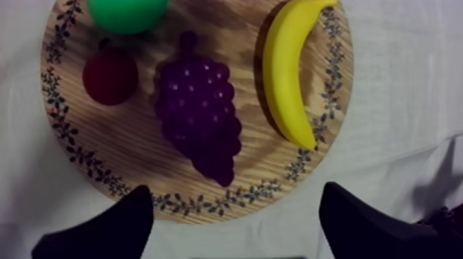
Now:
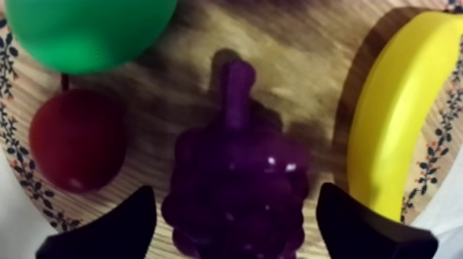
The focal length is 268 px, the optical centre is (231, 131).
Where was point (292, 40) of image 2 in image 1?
[224, 24]
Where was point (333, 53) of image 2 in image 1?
[246, 29]
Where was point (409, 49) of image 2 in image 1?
[283, 16]
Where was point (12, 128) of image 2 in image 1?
[55, 84]
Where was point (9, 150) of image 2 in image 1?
[49, 101]
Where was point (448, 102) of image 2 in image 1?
[330, 51]
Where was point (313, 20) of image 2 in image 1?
[234, 13]
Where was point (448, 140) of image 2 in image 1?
[339, 77]
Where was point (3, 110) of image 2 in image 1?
[51, 71]
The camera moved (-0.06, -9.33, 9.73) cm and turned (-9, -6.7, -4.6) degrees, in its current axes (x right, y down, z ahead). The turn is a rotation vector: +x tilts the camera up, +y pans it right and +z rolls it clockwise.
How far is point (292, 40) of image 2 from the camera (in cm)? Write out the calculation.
In image 1: (224, 24)
Lens distortion: too large to triangulate
Estimated depth ≈ 12.4 cm
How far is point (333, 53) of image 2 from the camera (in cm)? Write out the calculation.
In image 1: (246, 29)
Lens distortion: too large to triangulate
Estimated depth ≈ 12.6 cm
